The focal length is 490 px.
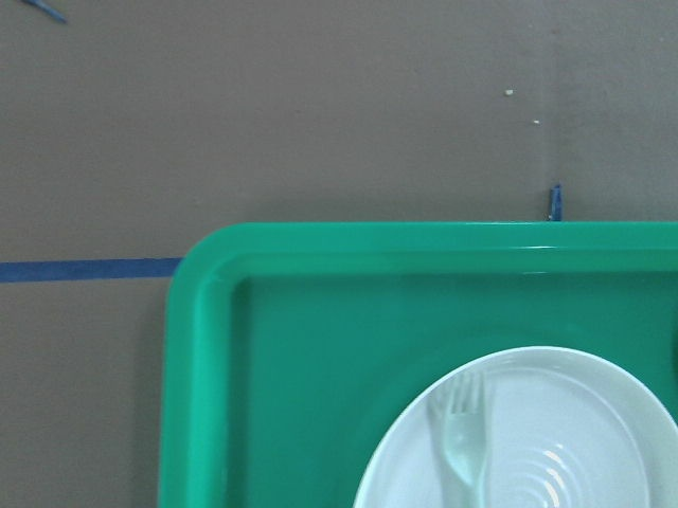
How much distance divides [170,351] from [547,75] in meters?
0.250

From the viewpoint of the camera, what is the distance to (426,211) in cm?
26.7

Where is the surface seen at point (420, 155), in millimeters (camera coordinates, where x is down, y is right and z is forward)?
(-55, 44, 268)

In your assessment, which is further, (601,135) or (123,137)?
(601,135)

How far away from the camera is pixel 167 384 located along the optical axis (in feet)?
0.704

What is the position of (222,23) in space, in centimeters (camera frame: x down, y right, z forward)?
(-12.2, -6.1, 25.8)

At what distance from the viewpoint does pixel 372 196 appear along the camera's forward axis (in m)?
0.264

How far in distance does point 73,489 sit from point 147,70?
212 mm

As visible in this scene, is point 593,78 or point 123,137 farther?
point 593,78

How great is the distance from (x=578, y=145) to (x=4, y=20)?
0.312m

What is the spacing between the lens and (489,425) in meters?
0.256

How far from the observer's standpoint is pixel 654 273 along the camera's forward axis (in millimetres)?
280

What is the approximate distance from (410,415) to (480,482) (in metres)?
0.058

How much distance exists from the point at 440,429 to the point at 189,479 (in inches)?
4.82

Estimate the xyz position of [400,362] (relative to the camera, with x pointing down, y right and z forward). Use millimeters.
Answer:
(56, 33, 259)

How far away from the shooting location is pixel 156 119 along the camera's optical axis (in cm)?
25.2

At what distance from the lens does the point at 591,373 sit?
0.257 meters

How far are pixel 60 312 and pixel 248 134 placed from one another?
129 mm

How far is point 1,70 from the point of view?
0.244m

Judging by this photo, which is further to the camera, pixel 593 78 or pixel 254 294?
pixel 593 78

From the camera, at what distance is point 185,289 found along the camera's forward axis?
0.714ft
